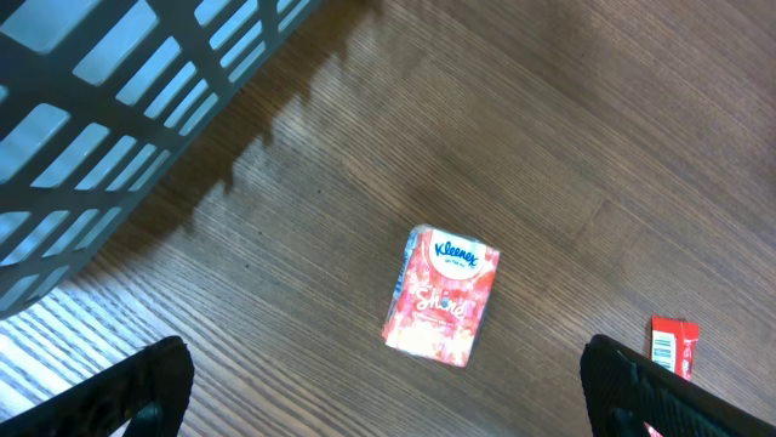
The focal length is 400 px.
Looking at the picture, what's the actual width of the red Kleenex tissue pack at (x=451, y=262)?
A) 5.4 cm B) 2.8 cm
A

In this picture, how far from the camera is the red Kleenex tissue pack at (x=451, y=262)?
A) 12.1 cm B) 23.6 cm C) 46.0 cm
B

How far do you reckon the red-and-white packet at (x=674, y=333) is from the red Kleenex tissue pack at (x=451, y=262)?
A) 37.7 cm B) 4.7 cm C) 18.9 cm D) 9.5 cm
C

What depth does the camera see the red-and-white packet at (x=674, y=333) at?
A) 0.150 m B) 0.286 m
B

